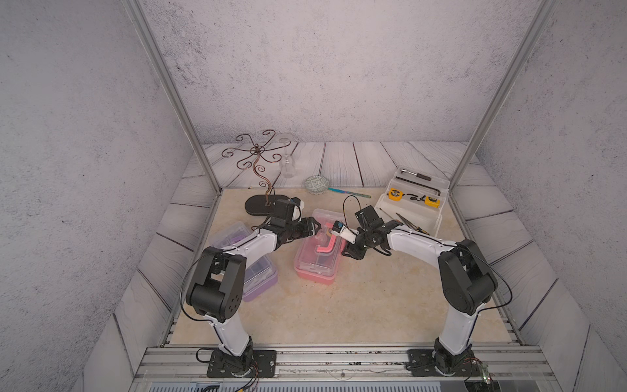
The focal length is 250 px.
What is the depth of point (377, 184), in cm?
126.6
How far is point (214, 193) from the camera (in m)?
1.26
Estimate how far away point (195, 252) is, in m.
1.06
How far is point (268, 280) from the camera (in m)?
0.85
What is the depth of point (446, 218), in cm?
111.1
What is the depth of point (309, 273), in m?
0.87
